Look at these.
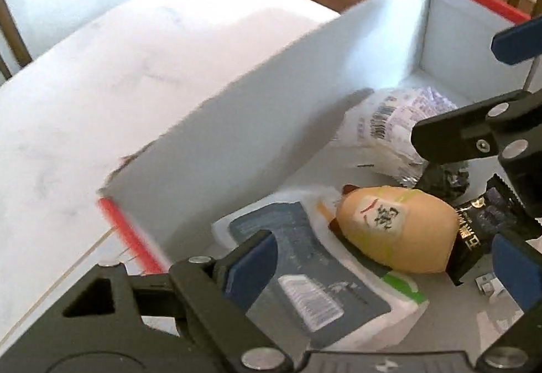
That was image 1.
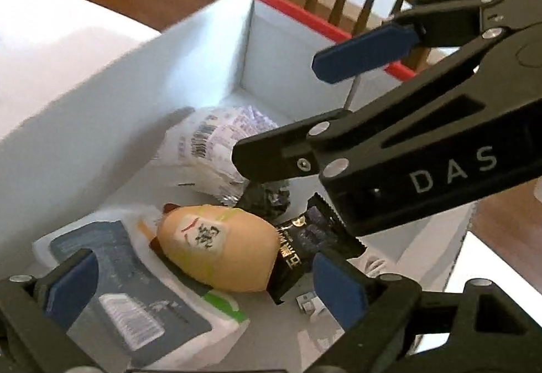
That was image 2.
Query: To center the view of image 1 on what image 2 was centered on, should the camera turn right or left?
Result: right
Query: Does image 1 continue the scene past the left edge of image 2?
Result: yes
